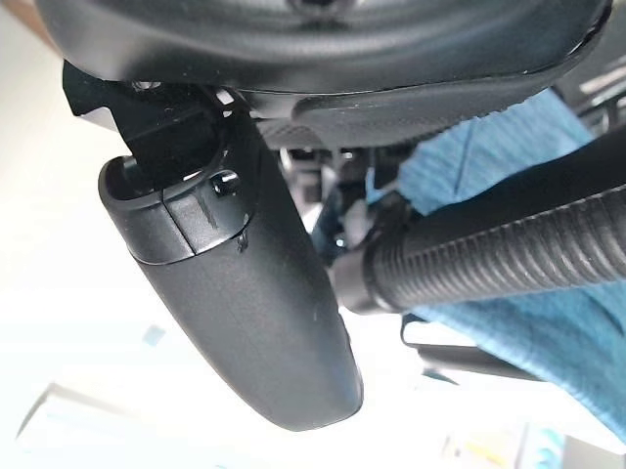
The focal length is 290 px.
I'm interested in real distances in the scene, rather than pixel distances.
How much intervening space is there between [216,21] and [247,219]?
0.033 meters

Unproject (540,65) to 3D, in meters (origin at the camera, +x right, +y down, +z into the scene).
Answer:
(0.040, -0.031, 0.052)

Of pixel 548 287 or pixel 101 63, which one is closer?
pixel 101 63

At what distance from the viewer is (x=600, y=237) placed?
10.2 cm

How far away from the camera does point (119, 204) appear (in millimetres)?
56

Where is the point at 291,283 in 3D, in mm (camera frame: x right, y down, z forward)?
(-5, 9, 70)

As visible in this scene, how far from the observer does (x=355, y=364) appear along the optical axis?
3.71 inches

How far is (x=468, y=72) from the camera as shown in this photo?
0.170ft

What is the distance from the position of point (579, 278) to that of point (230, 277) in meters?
0.129

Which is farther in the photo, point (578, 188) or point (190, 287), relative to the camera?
point (578, 188)

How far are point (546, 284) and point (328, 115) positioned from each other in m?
0.116

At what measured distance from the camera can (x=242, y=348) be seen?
7.3 centimetres

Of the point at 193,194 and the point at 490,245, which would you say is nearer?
the point at 193,194

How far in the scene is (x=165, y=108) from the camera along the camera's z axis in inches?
2.20

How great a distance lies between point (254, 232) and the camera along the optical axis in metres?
0.063

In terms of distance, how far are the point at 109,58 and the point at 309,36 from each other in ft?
0.108

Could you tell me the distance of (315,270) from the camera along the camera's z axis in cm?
7.6

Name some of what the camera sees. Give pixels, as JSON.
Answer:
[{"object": "ribbed grip", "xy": [489, 258]}]
